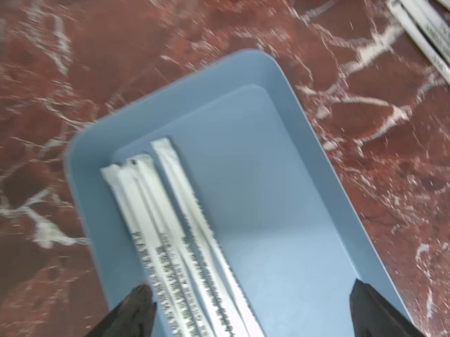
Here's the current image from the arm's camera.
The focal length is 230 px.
- Relative to my gripper, is the shallow blue-grey plastic storage box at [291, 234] on the left or the right?
= right
- Please report the distance between the lens and the shallow blue-grey plastic storage box. Measure in millimetres. Just the number.
= 203
